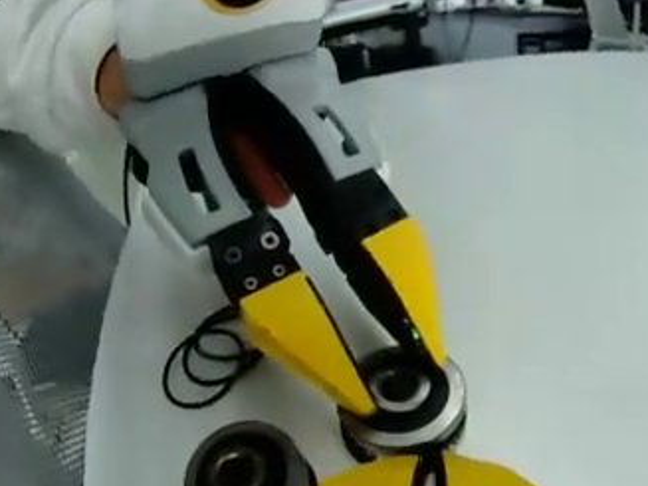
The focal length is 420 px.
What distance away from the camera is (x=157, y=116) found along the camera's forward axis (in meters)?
0.137

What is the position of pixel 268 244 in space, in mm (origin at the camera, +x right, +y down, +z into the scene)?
(-17, 1, 126)

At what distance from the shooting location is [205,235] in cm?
12.5

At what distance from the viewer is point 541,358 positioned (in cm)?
14.1

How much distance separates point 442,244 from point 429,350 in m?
0.103

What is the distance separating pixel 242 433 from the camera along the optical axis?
0.125 metres

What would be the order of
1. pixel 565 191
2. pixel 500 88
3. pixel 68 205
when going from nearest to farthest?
1. pixel 565 191
2. pixel 68 205
3. pixel 500 88

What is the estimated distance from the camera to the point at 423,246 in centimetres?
13.3

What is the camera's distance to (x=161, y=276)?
0.840 feet

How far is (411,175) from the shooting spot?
29.9cm

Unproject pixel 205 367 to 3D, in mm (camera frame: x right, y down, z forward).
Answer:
(-57, 56, 182)

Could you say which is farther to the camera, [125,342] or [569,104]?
[569,104]

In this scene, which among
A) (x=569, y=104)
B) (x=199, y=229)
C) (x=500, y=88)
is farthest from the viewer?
(x=500, y=88)

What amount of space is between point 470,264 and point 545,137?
197mm

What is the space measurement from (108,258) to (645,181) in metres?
0.419

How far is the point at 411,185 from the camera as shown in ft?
0.933

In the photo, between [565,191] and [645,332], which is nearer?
[645,332]

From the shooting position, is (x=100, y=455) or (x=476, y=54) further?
(x=476, y=54)

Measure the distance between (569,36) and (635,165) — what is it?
2.040 meters

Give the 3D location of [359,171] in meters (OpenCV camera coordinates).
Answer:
(0.012, -0.024, 0.141)

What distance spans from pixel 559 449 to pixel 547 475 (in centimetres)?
1.1

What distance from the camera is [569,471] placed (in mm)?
101

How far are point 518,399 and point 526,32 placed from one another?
215.9cm
